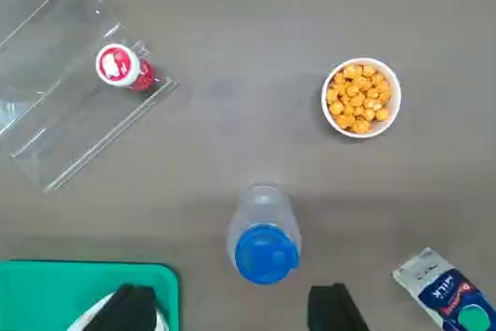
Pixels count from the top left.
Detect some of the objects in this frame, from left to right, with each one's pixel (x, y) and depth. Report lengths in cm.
- clear bottle blue lid: [264, 254]; 37.7 cm
- orange snack ball: [332, 96]; 53.7 cm
- orange snack ball: [336, 108]; 53.4 cm
- orange snack ball: [344, 121]; 54.4 cm
- orange snack ball: [353, 90]; 53.7 cm
- orange snack ball: [357, 100]; 53.9 cm
- orange snack ball: [360, 125]; 54.8 cm
- orange snack ball: [368, 113]; 54.3 cm
- orange snack ball: [369, 71]; 53.8 cm
- orange snack ball: [382, 114]; 54.1 cm
- white bowl: [394, 105]; 53.4 cm

